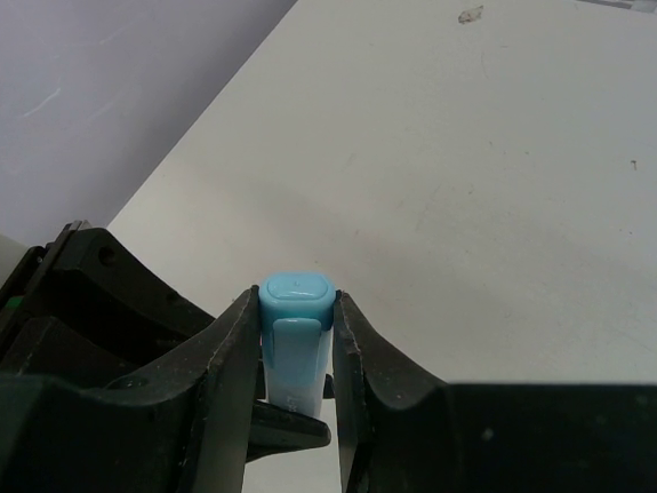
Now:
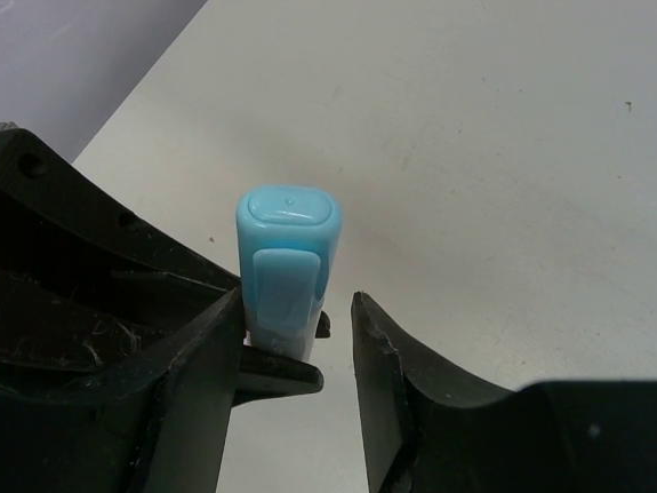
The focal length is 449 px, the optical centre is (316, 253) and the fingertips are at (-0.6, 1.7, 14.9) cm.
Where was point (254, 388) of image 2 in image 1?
[272, 442]
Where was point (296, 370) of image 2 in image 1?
[308, 424]
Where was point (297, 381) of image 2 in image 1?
[309, 435]
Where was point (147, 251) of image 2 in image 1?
[188, 323]
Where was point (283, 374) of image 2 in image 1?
[298, 428]
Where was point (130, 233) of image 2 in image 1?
[175, 309]
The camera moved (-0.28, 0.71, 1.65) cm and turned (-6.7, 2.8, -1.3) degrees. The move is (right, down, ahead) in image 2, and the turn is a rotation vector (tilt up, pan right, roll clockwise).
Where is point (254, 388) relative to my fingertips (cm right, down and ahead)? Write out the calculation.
Same point in image 1: (272, 442)
Lens distortion: small
With the camera's turn undone = (272, 442) rotated by (6.7, -2.8, 1.3) degrees = (248, 383)
Shift in x = 248 - 254 = -6 px, too small to triangulate
Estimated depth ≈ 15.6 cm
Right of the camera = (x - centre x) · depth / focal length = (254 - 316) · 15.6 / 449 = -2.2 cm
Down from the camera = (y - centre y) · depth / focal length = (388 - 253) · 15.6 / 449 = 4.7 cm
Offset = (right, down, depth) - fingertips = (-2.2, 4.7, 15.6) - (-0.6, 1.7, 14.9) = (-1.6, 3.0, 0.7) cm
Between the fingers? no
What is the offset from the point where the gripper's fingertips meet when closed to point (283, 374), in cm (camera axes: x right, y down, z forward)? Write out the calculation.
Same point in image 1: (298, 428)
Lens distortion: small
With the camera's turn undone = (298, 428) rotated by (6.7, -2.8, 1.3) degrees = (274, 370)
Shift in x = 274 - 283 = -9 px, too small to triangulate
Estimated depth ≈ 15.1 cm
Right of the camera = (x - centre x) · depth / focal length = (283 - 316) · 15.1 / 449 = -1.1 cm
Down from the camera = (y - centre y) · depth / focal length = (374 - 253) · 15.1 / 449 = 4.1 cm
Offset = (right, down, depth) - fingertips = (-1.1, 4.1, 15.1) - (-0.6, 1.7, 14.9) = (-0.5, 2.4, 0.2) cm
Between the fingers? maybe
